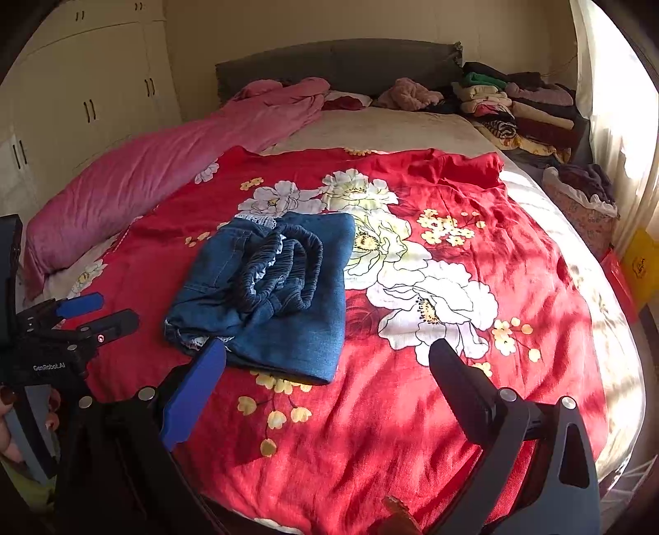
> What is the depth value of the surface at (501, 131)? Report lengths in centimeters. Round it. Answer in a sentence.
Along the camera's viewing axis, the surface at (501, 131) is 109 centimeters out.
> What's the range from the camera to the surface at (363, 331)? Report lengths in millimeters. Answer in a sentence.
The estimated depth of the surface at (363, 331) from the camera is 239 millimeters.
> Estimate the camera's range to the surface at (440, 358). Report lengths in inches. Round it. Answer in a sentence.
Looking through the camera, the surface at (440, 358) is about 4 inches away.
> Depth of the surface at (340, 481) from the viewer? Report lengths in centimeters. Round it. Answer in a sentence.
The surface at (340, 481) lies at roughly 14 centimeters from the camera.
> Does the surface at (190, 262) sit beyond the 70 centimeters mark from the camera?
no
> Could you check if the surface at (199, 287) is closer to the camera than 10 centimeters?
no
